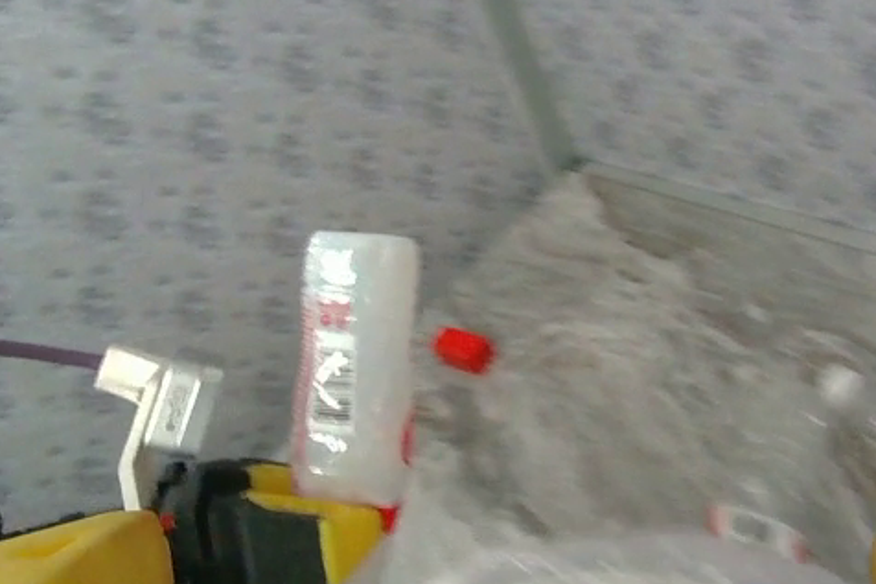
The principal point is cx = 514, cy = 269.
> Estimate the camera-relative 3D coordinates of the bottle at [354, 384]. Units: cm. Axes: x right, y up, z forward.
(-7.4, -5.3, 33.5)
